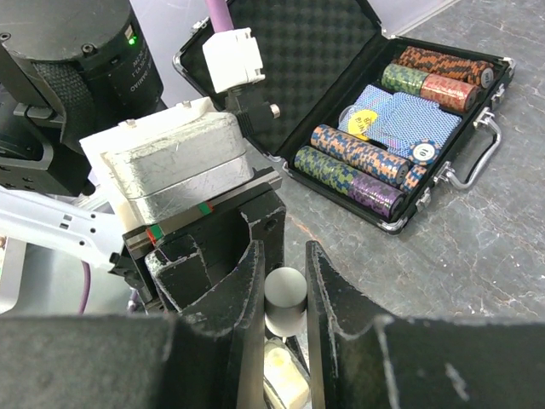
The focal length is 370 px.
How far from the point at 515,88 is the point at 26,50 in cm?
57.5

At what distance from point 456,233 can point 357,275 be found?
13.5 cm

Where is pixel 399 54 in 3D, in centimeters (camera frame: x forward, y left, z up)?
(58.1, -20.6, 24.1)

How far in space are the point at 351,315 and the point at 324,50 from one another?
1.891 feet

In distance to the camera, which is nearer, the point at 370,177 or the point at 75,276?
the point at 370,177

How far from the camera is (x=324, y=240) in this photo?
0.517 m

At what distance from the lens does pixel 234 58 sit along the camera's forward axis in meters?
0.130

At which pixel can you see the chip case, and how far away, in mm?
[392,129], 521 mm

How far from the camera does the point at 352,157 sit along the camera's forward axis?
51.2cm

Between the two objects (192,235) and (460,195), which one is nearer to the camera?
(192,235)

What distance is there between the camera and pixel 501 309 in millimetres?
388

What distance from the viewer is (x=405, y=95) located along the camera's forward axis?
538mm

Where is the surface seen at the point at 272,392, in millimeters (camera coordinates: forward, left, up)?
(189, 0, -97)

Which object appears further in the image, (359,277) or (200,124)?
(359,277)

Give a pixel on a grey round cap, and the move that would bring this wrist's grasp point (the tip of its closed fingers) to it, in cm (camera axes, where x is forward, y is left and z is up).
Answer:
(285, 294), offset (-3.0, 0.2, -1.2)

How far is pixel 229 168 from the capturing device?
4.87 inches

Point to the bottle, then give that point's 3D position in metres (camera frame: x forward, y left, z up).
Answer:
[286, 383], at (0.188, -0.007, -0.092)

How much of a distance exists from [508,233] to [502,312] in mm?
94

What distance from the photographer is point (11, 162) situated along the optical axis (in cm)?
22.3

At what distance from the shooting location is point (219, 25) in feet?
0.427
